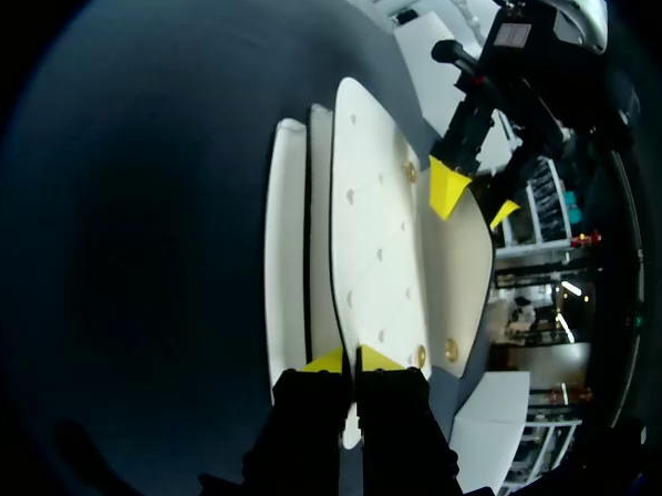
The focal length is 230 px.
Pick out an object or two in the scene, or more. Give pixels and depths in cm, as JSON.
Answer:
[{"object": "bag", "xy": [372, 238], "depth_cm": 12.7}]

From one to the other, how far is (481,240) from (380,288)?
0.276 ft

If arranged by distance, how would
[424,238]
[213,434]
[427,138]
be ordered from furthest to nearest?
1. [427,138]
2. [424,238]
3. [213,434]

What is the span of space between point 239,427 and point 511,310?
15.409 feet

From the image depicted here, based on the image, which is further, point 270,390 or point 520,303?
point 520,303

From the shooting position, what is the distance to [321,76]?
0.641ft

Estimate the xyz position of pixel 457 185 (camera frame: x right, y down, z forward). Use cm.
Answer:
(8.7, -4.5, 14.2)

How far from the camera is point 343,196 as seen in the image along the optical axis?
0.358 ft

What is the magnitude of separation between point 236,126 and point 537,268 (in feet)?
9.10

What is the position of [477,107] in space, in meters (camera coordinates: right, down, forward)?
(0.089, -0.090, 0.107)

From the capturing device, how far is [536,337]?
2762 mm

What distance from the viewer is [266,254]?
135mm

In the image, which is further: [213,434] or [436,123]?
[436,123]

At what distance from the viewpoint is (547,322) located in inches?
105.01

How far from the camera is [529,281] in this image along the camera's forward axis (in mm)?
1948

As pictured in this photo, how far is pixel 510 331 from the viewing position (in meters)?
3.18

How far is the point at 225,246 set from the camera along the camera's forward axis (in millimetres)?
120

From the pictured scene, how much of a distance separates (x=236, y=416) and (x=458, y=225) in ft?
0.66
